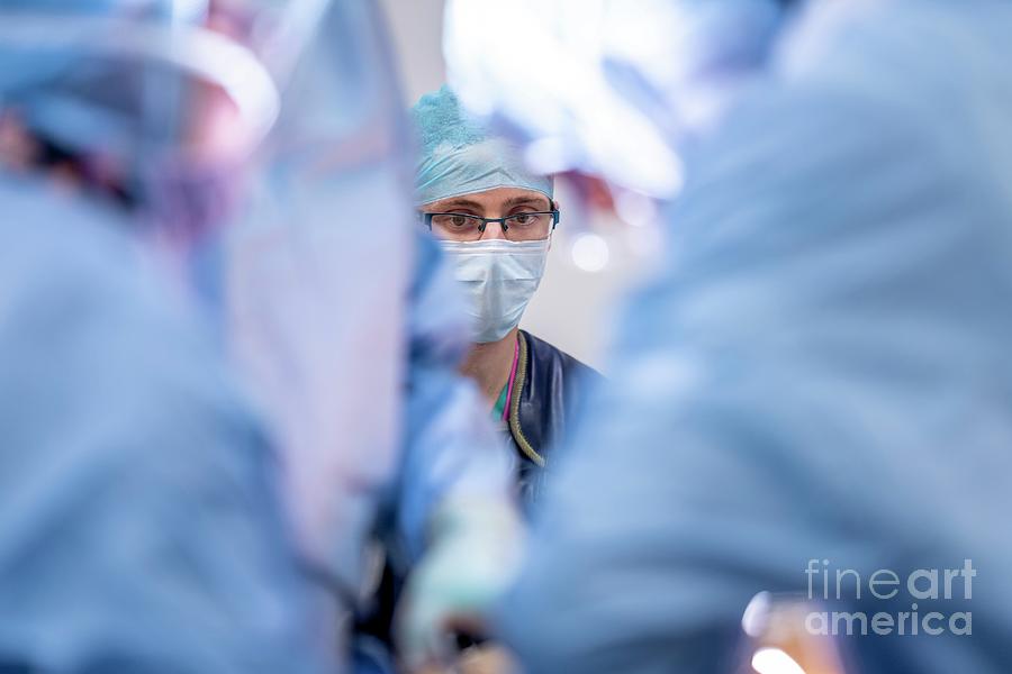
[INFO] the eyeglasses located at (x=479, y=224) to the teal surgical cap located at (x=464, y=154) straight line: 0.08 metres
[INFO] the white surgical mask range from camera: 1.85 metres
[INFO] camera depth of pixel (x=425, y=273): 1.28 metres
